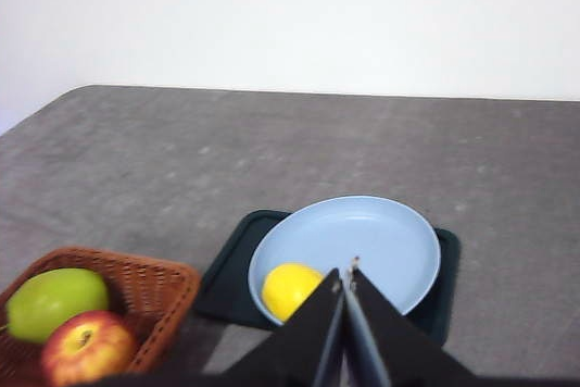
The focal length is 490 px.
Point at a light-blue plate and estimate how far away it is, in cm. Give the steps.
Location: (378, 231)
Edge pixels: (250, 265), (439, 249)
Size in the image = √((439 - 250)² + (265 - 249)²) = 190 px
Physical size ≈ 19.7 cm
Depth = focal length · physical size / size in the image = 490 · 19.7 / 190 = 50.8 cm
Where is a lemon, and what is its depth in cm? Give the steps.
Location: (291, 281)
Edge pixels: (267, 307), (306, 266)
Size in the image = √((306 - 267)² + (307 - 266)²) = 57 px
Physical size ≈ 5.2 cm
Depth = focal length · physical size / size in the image = 490 · 5.2 / 57 = 44.7 cm
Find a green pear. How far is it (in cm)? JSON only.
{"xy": [60, 294], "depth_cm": 44.8}
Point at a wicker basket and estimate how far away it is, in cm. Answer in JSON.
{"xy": [152, 290], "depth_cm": 49.3}
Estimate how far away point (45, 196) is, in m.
0.711
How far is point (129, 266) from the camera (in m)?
0.492
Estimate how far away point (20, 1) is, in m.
0.932
